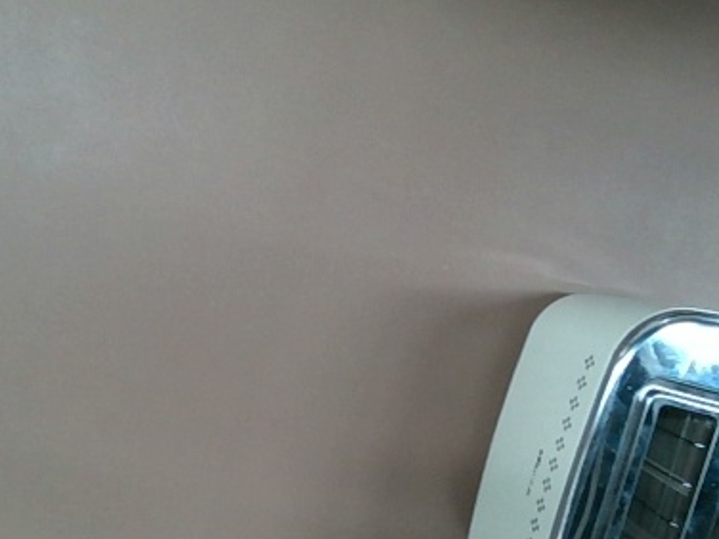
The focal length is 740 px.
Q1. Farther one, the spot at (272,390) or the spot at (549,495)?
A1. The spot at (272,390) is further.

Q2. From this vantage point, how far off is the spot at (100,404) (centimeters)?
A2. 56.7 centimetres or so.

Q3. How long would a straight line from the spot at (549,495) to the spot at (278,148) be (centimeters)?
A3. Roughly 31.8 centimetres.

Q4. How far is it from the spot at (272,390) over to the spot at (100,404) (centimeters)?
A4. Estimated: 13.7 centimetres.

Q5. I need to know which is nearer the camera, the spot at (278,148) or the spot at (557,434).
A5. Pretty sure it's the spot at (557,434).

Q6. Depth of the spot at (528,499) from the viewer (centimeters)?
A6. Maybe 47.4 centimetres.

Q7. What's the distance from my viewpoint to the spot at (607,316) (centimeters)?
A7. Maybe 48.1 centimetres.

